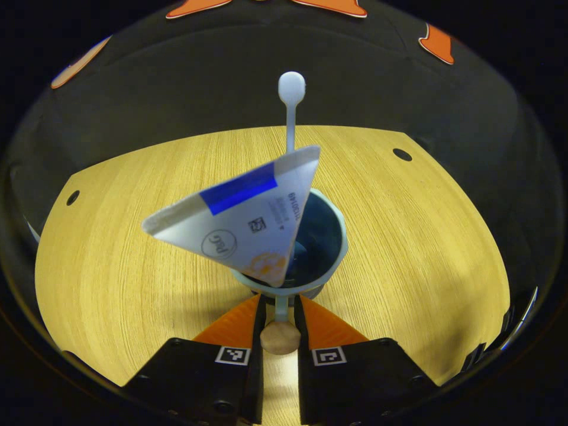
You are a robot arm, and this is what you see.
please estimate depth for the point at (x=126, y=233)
25.6 centimetres

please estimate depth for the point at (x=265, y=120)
45.0 centimetres

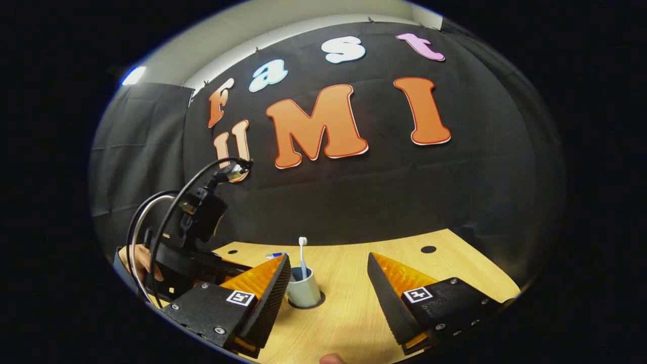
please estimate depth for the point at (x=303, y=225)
62.6 centimetres

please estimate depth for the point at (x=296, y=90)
55.3 centimetres

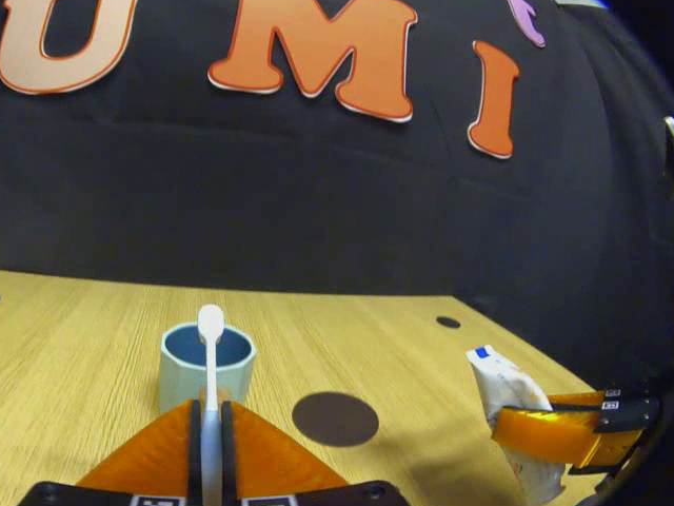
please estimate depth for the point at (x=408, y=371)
47.0 centimetres

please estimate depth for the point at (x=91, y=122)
42.1 centimetres

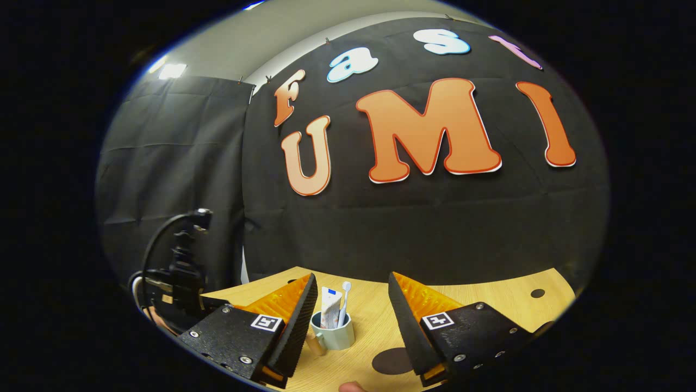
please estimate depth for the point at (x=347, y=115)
51.1 centimetres

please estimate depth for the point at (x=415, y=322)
6.7 centimetres

